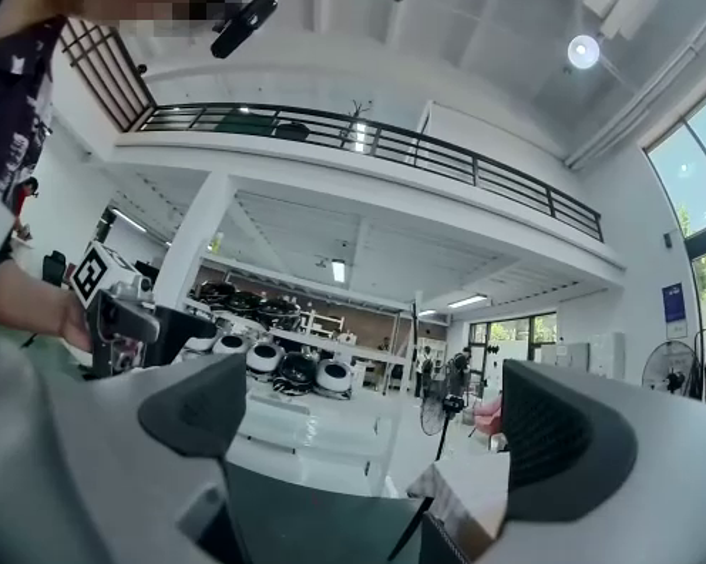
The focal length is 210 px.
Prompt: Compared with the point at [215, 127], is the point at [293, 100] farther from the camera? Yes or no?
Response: Yes.

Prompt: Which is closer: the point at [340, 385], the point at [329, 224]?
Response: The point at [340, 385].

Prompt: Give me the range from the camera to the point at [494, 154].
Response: 225 cm.

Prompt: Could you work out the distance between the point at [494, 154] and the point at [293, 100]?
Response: 469 cm.

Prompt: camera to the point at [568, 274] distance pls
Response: 178 cm.

